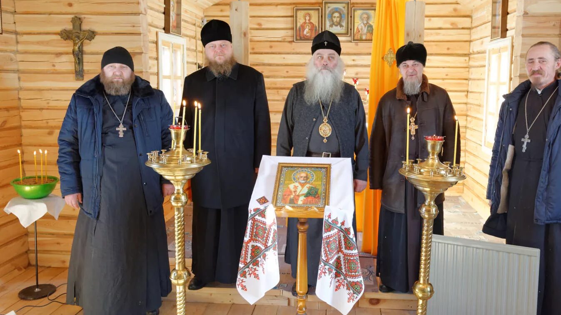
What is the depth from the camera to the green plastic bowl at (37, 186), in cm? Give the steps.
Edges: (11, 185), (58, 180)
Real size across the view ~ 37.3 cm
Apparent size = sqrt((58 - 11)**2 + (185 - 180)**2) = 47 px
Focal length ~ 450 px
Distance = focal length * real size / apparent size = 450 * 37.3 / 47 = 357.1 cm
